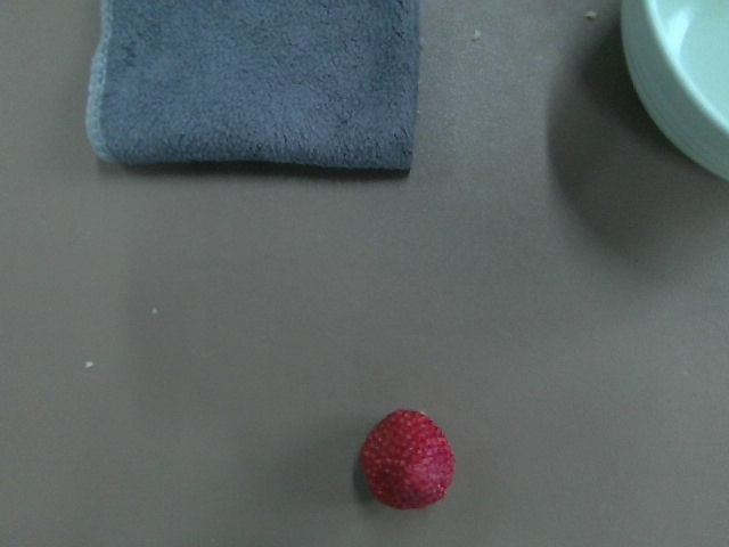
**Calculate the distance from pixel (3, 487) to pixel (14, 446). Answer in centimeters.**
They're about 1.6 cm apart.

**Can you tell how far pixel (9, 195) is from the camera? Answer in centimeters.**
That's 20.9 cm.

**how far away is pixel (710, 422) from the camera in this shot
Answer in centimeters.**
Approximately 19.3 cm.

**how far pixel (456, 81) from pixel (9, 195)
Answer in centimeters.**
Just about 18.3 cm.

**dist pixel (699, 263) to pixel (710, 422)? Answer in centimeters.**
Around 5.9 cm, point to point.

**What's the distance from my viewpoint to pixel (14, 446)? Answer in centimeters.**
19.9 cm.

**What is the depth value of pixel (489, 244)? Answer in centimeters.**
Somewhere near 20.2 cm.

